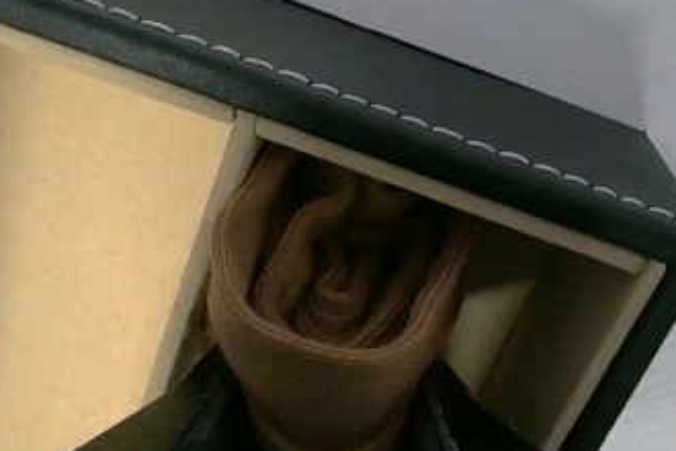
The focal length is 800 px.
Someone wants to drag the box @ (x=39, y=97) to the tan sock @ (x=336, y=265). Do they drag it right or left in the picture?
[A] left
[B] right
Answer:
[B]
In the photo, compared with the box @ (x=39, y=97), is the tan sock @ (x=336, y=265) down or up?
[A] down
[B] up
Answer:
[A]
